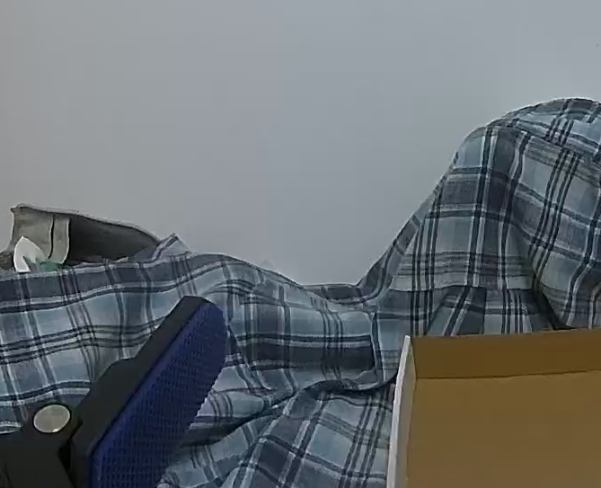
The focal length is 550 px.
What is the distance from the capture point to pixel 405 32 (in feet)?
1.654

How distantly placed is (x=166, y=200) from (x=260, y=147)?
0.122 meters

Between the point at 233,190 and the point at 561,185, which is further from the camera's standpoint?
the point at 233,190

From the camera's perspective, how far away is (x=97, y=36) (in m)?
0.566

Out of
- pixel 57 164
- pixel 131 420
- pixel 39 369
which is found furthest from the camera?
pixel 57 164

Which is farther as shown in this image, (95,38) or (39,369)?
(95,38)

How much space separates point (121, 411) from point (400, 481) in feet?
0.770

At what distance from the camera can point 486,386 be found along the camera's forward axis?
395 mm

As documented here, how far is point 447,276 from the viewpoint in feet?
1.289

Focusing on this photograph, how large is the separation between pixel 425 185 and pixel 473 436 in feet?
0.871

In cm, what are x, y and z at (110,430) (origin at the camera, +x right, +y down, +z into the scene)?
(-3.1, 3.0, 8.1)

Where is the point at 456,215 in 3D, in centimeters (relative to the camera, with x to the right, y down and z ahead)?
(11.1, -2.0, 38.3)

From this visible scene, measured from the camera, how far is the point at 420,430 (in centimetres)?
36.6

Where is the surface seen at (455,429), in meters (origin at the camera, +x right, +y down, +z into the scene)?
(0.100, 0.133, 0.364)

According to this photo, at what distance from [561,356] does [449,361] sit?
85 mm

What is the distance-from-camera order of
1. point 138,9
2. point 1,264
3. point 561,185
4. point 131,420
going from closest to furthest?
point 131,420 → point 561,185 → point 1,264 → point 138,9

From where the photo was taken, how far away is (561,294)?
0.375m

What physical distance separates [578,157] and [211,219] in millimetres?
372

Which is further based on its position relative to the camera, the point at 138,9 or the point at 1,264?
the point at 138,9

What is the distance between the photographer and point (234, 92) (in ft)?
1.806

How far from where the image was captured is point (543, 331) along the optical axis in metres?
0.396

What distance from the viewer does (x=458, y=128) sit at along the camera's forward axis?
0.516 m

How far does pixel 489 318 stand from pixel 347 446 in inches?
5.67
